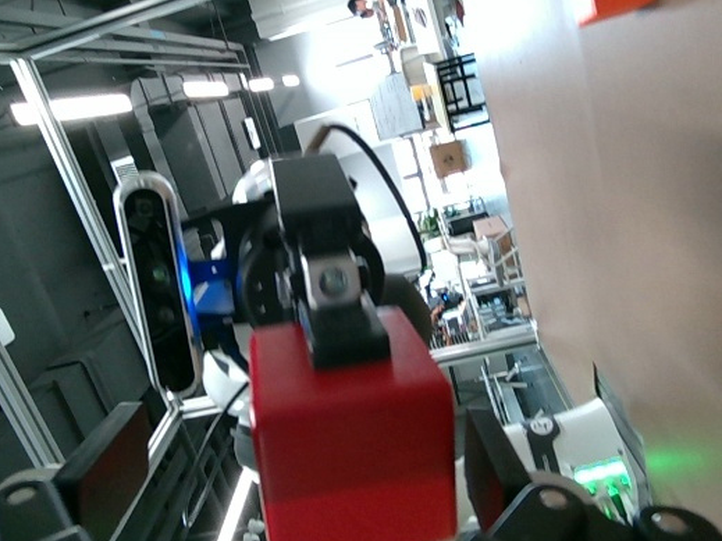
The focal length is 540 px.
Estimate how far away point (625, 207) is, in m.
0.60
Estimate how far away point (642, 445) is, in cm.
76.8
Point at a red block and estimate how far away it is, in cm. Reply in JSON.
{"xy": [354, 442], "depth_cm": 15.3}
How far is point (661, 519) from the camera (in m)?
0.10
